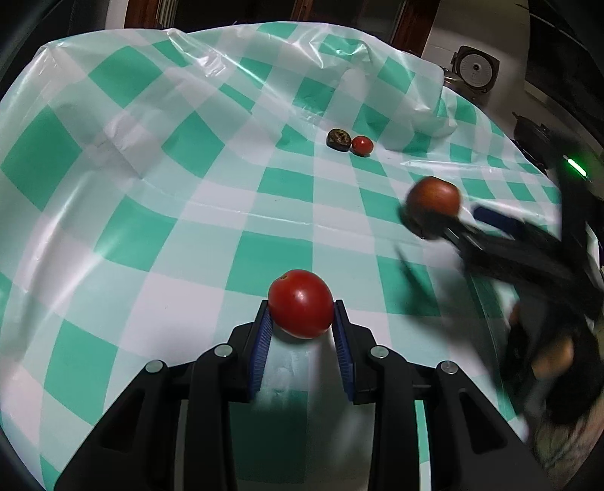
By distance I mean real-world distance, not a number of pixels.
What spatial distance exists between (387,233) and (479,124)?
0.40m

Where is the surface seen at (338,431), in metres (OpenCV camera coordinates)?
(0.019, 0.098, 0.096)

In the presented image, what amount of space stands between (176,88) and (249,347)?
0.24m

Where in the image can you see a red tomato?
(301,304)

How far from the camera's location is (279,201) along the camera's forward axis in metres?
0.21

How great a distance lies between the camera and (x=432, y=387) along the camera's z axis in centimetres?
6.2

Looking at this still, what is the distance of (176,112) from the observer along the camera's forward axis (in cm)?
17.4

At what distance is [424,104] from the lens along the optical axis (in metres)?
0.30

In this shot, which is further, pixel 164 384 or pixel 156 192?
pixel 156 192

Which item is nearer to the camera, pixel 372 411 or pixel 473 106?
pixel 372 411

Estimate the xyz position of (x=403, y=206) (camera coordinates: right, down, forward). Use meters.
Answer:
(0.127, -0.055, 0.269)

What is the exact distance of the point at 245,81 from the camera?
0.900 feet

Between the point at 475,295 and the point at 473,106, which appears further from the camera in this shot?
the point at 473,106

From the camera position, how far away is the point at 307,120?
34.3 cm

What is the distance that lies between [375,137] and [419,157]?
0.10m

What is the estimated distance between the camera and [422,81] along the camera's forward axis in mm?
281

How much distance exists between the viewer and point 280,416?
9.7cm

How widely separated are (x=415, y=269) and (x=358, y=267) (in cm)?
6.1
